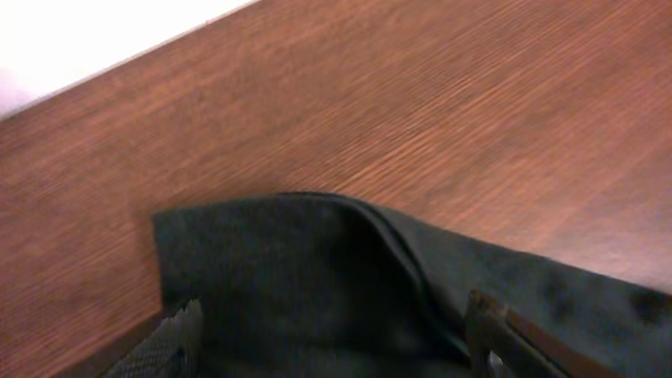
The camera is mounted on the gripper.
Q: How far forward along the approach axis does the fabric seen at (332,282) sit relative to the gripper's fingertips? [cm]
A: Approx. 2.6 centimetres.
